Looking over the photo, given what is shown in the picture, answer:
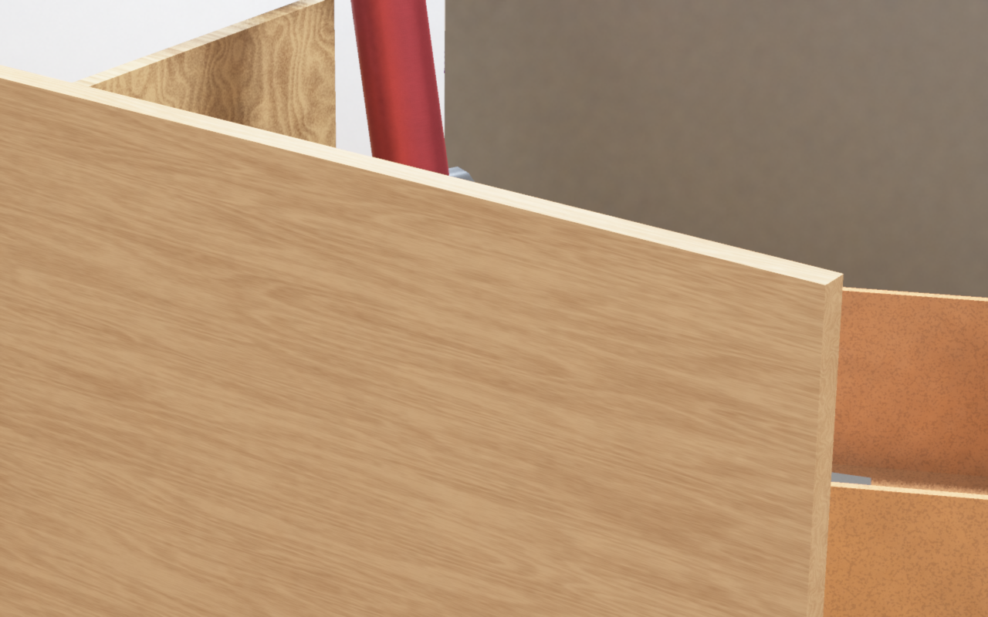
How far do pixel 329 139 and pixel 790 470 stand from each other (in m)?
1.38

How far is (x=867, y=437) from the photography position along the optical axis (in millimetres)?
2549

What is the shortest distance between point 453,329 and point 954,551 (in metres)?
0.61

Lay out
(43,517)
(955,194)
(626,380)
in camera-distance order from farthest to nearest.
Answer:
1. (955,194)
2. (43,517)
3. (626,380)

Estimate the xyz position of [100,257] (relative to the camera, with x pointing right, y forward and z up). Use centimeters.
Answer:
(-25.2, 184.6, 3.3)

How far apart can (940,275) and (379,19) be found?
60.7 centimetres

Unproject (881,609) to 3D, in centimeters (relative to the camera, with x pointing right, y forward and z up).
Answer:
(29.2, 217.2, -22.8)

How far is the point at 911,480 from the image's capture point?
8.314 feet

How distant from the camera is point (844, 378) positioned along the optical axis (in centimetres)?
253.2

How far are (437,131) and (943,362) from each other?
0.52 m

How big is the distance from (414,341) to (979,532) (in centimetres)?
60.4

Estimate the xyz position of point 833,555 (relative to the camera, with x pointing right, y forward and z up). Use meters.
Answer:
(0.255, 2.162, -0.186)

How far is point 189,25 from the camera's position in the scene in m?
4.81

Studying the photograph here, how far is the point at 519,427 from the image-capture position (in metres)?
1.69

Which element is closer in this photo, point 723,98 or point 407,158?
point 407,158

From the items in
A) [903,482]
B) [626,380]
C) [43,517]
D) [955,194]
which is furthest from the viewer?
[955,194]

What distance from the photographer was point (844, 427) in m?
2.55

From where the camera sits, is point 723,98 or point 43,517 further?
point 723,98

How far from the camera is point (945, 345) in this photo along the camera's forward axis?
2503 mm

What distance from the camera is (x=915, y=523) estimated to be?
2.14 m

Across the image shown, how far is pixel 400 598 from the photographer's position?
178.6cm

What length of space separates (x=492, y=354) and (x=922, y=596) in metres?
0.61

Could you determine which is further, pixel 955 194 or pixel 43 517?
pixel 955 194
